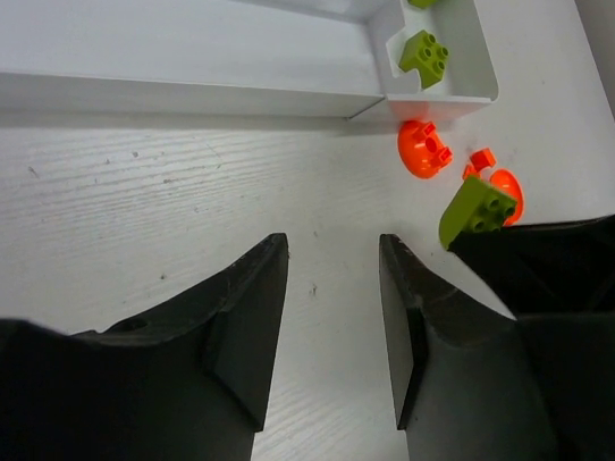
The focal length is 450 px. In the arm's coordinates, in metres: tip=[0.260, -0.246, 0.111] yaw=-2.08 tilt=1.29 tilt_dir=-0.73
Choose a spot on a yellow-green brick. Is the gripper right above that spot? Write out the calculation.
Yellow-green brick: at (479, 208)
Where the gripper would land: (222, 280)
Gap right in the image ≈ 0.125 m
Gap up in the image ≈ 0.043 m
Image right, in the arm's axes = (cos(yaw), sin(yaw)) = (cos(-2.08), sin(-2.08)) = (-0.487, -0.873)
Image up, in the arm's axes = (-sin(yaw), cos(yaw)) = (0.873, -0.487)
Move = gap right × image right + gap up × image up = 0.125 × (-0.487, -0.873) + 0.043 × (0.873, -0.487) = (-0.023, -0.130) m
Goal = tip + move = (0.260, -0.246) + (-0.023, -0.130) = (0.237, -0.376) m
Length of the move = √((-0.023)² + (-0.130)²) = 0.132 m
Lined up (within 0.02 m)? 0.132 ≥ 0.02, so no
